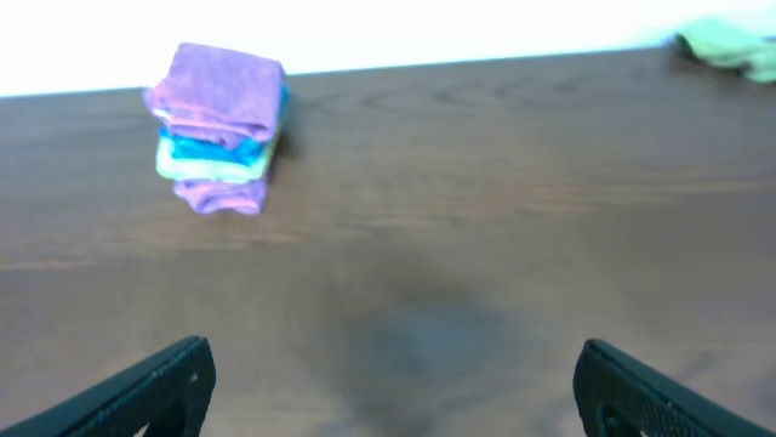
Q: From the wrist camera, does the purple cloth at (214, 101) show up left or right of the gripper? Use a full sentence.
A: To center on the purple cloth at (214, 101), the arm must translate left.
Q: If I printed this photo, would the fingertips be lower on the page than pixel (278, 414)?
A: No.
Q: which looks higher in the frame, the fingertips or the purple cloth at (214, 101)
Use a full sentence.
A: In the frame, the purple cloth at (214, 101) appears higher than the fingertips.
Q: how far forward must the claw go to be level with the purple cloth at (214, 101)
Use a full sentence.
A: The forward offset of the purple cloth at (214, 101) from the gripper's fingertips along the approach axis is 34.5 centimeters.
